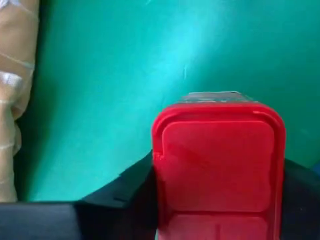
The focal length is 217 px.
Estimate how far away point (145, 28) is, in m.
0.144
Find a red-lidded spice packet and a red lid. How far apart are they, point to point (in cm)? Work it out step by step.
Red-lidded spice packet: at (217, 166), depth ≈ 7.6 cm
Red lid: at (217, 144), depth ≈ 7.4 cm
Gap across the image ≈ 0.8 cm
Depth gap = 7.6 - 7.4 = 0.2 cm
Straight-line distance = √(gap across the image² + depth gap²) = √(0.8² + 0.2²) = 0.8 cm
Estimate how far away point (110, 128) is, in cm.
16.1
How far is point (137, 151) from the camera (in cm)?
16.3
